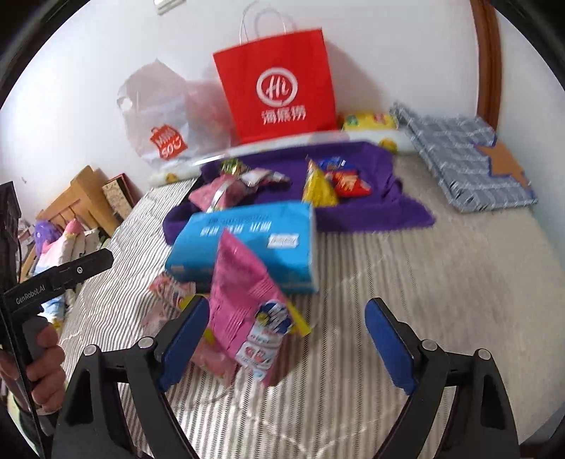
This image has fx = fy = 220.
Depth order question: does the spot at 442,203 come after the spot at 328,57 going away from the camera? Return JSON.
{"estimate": false}
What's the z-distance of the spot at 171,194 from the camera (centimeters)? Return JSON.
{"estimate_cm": 45.1}
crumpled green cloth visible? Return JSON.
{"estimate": false}
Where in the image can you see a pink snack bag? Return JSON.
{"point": [244, 299]}
